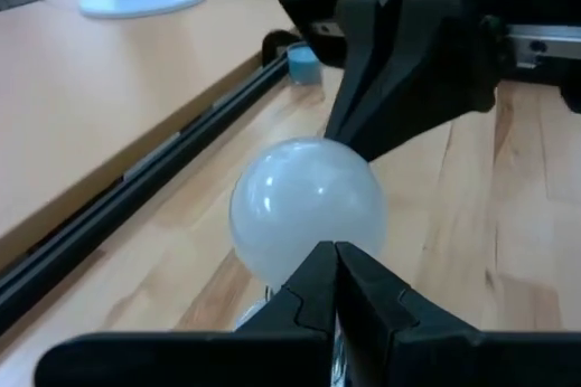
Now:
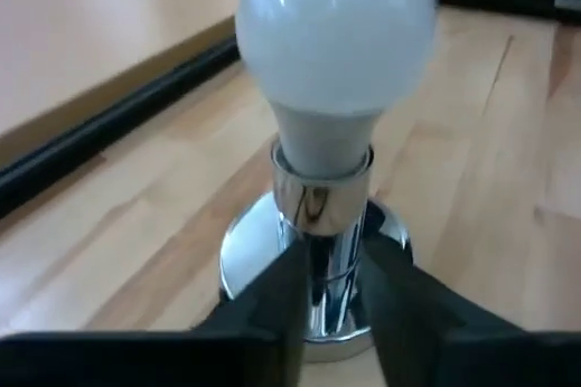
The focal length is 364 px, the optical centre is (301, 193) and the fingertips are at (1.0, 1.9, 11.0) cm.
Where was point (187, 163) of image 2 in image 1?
[179, 251]
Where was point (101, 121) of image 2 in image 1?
[101, 213]
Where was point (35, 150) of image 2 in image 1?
[45, 249]
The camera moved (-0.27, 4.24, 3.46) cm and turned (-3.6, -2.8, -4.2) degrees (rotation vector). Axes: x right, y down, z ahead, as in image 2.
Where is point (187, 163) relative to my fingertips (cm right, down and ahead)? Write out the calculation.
Same point in image 1: (179, 251)
Lens distortion: small
Corrected for the turn = (179, 251) rotated by (3.6, 2.8, 4.2) degrees = (196, 219)
Disparity in y = 219 - 163 = 56 px
Pixels from centre = 219 - 193 = 26 px
Depth = (focal length × move down - pixels from centre × move ahead) / disparity = (364 × 4.24 - 26 × 3.46) / 56 = (1543.36 - 89.96) / 56 = 1453.4 / 56 = 26.0 cm
Right of the camera = (x - centre x) × depth / focal length = (187 - 301) × 26.0 / 364 = -8.1 cm
Down from the camera = (y - centre y) × depth / focal length = (163 - 193) × 26.0 / 364 = -2.1 cm
From the fingertips = (right, down, depth) - fingertips = (-8.1, -2.1, 26.0) - (1.0, 1.9, 11.0) = (-9.1, -4.0, 15.0) cm
Between the fingers? no
